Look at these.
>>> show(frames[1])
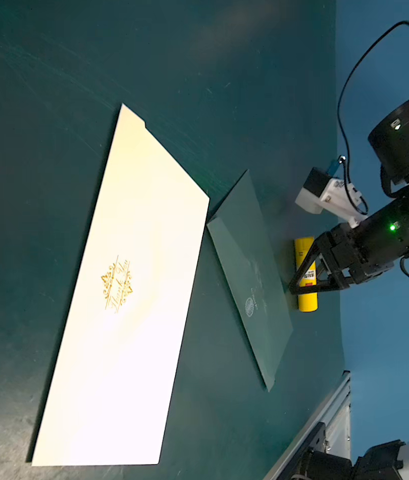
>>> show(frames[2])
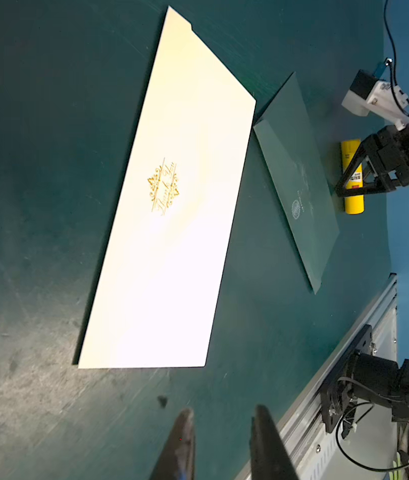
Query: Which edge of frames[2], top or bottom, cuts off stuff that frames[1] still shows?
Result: top
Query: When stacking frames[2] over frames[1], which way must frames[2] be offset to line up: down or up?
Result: down
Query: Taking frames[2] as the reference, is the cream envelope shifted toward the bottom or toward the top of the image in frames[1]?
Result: toward the bottom
